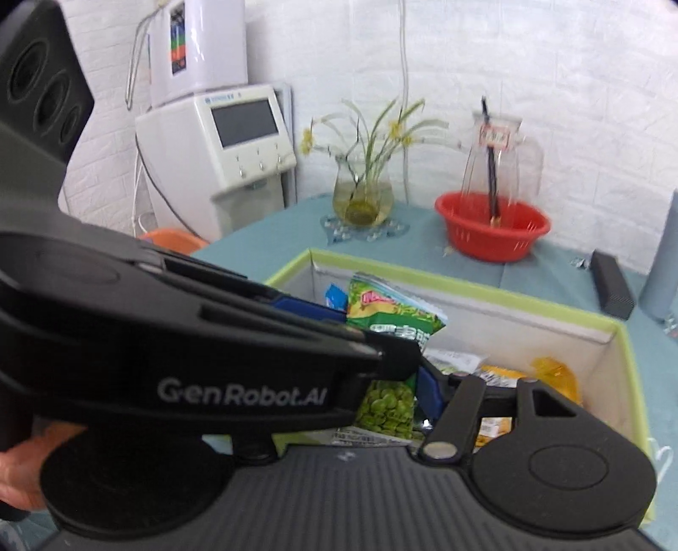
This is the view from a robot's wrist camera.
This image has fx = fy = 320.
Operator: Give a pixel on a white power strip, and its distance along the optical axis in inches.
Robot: I can't find the white power strip in this picture.
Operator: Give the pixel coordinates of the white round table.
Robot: This image doesn't seem to have a white round table in it.
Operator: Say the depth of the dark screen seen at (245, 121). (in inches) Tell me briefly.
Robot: It's roughly 23.5 inches from the lens.
